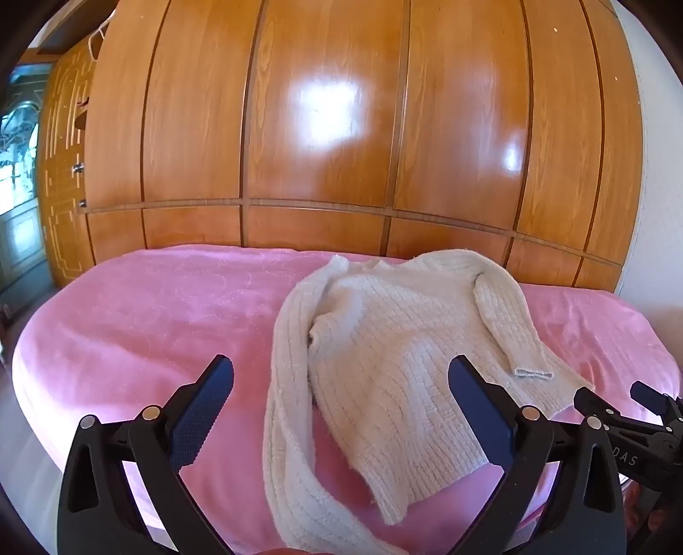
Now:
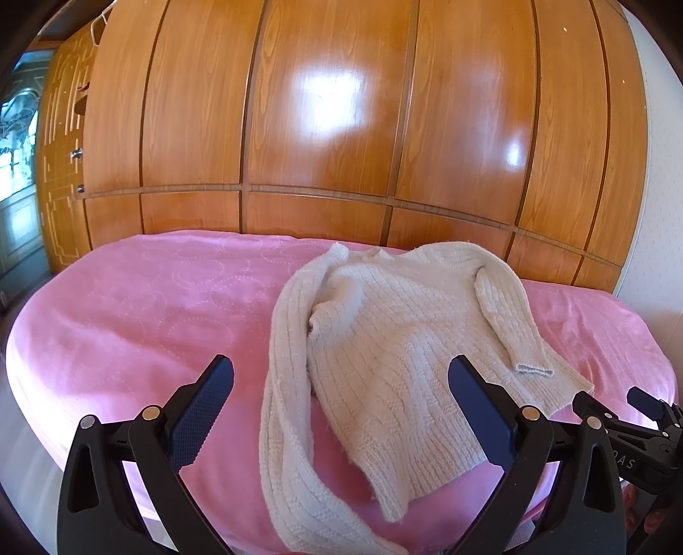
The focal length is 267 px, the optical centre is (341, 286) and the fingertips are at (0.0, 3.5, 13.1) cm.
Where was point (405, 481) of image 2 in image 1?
[404, 486]
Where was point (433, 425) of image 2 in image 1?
[432, 431]
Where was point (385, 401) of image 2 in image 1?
[383, 408]
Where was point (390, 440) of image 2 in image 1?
[388, 446]
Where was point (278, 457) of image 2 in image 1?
[280, 464]
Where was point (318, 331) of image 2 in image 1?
[319, 343]
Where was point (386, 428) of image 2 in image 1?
[385, 435]
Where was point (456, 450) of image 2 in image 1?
[455, 455]
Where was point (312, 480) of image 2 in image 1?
[313, 485]
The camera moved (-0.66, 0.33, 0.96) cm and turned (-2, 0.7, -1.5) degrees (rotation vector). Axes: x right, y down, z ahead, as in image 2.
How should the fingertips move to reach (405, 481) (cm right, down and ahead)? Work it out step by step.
Same point in image 1: (404, 486)
Lens distortion: too large to triangulate
Estimated depth ~ 18.3 cm
Right of the camera ~ 5.6 cm
Down from the camera ~ 17.2 cm
Offset = (right, down, depth) - fingertips = (5.6, 17.2, 18.3) - (0.0, 3.5, 13.1) = (5.6, 13.7, 5.2) cm
Between the fingers? no
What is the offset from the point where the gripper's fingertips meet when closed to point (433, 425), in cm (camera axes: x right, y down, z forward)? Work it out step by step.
Same point in image 1: (432, 431)
Lens distortion: noticeable, but triangulation still works here
Corrected for the turn = (432, 431) rotated by (2, -0.7, 1.5) degrees = (423, 421)
Disparity in x = 423 - 433 = -10 px
Pixels from centre = 423 - 341 = 82 px
Depth = (focal length * move right - pixels from centre * move ahead) / disparity = (267 * (-0.66) - 82 * 0.96) / (-10) = (-176.22 - 78.72) / (-10) = -254.94 / (-10) = 25.5 cm
Right of the camera ~ 10.3 cm
Down from the camera ~ 15.4 cm
Offset = (right, down, depth) - fingertips = (10.3, 15.4, 25.5) - (0.0, 3.5, 13.1) = (10.3, 11.9, 12.4) cm
Between the fingers? no
